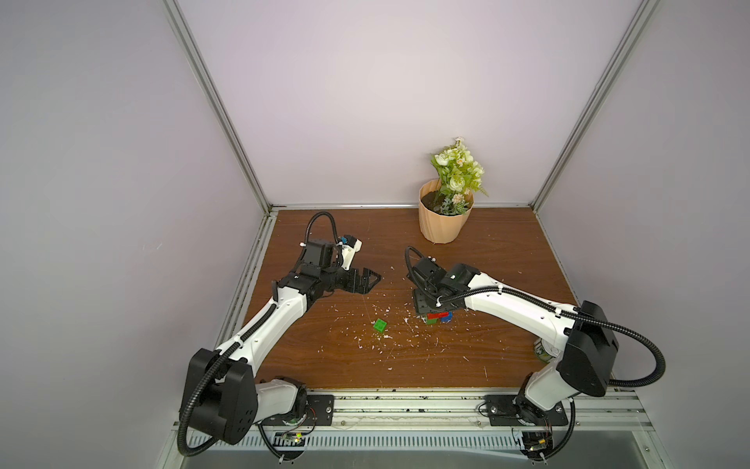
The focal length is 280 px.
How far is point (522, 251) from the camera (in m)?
1.074
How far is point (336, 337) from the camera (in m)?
0.875
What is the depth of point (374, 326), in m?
0.881
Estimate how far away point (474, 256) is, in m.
1.072
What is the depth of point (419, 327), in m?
0.896
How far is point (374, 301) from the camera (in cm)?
95.1
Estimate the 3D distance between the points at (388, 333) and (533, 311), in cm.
50.7
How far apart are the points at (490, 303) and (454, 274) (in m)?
0.089
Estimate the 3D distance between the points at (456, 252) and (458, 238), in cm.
5.8
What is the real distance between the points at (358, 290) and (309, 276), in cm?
13.8
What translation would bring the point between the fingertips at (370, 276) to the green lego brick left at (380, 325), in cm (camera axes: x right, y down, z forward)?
2.8, 16.3, 5.8
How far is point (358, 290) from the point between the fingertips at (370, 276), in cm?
10.0
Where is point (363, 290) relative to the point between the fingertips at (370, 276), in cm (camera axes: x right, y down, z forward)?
-1.3, 2.2, -10.1
